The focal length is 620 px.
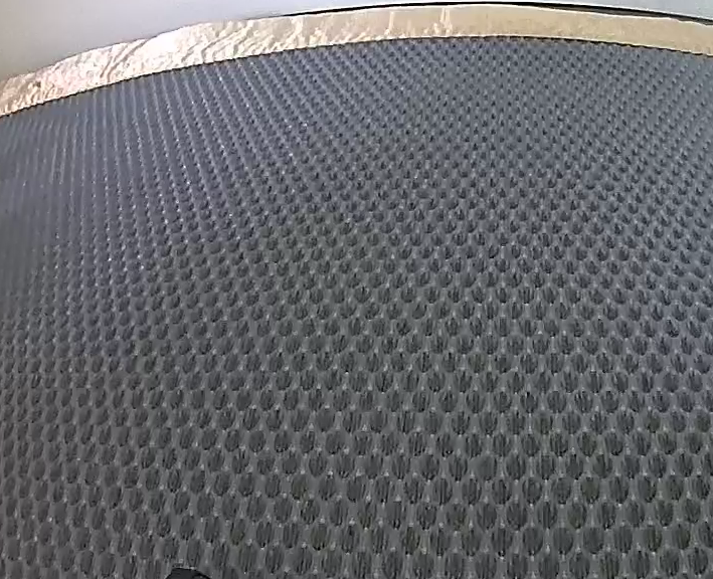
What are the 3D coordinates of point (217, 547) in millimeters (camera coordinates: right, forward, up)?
(-29, 113, -49)

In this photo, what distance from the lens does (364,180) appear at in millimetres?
182

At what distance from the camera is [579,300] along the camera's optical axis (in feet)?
0.46

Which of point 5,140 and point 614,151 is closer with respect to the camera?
point 614,151

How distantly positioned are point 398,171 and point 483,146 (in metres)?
0.03

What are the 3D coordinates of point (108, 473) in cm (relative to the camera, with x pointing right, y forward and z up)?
(-5.8, 13.0, -3.9)

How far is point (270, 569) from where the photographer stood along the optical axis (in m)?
0.11

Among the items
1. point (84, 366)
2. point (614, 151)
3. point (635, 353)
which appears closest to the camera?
point (635, 353)

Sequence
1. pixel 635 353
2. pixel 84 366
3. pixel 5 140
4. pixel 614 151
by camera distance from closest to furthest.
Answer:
pixel 635 353
pixel 84 366
pixel 614 151
pixel 5 140

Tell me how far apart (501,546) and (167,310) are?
0.10m

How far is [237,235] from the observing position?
174 millimetres

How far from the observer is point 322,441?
0.12m

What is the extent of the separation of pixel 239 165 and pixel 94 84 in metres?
0.14

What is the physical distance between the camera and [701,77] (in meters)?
0.21

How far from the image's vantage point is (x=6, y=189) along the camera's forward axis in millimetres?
230

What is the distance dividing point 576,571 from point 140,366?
0.364 ft

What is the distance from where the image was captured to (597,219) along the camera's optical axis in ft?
0.51

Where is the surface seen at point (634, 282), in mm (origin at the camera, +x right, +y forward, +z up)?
(67, 140, 3)

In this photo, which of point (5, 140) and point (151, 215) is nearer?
point (151, 215)

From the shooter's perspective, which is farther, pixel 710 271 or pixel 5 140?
pixel 5 140

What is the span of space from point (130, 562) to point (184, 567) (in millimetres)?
14

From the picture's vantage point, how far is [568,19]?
24.8 cm

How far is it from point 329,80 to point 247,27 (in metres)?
0.09
